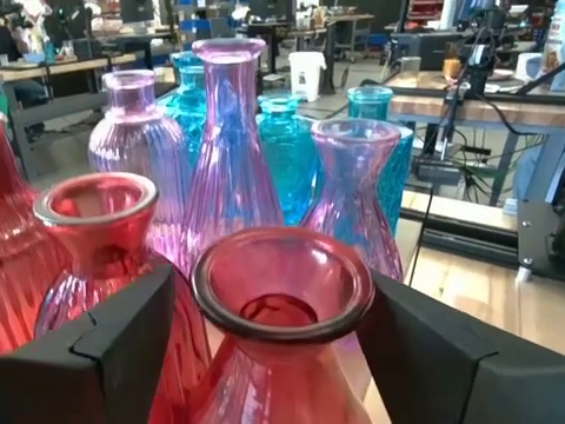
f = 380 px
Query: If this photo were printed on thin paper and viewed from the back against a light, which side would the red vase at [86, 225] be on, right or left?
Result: Right
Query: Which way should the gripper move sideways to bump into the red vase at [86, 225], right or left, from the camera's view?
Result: Left
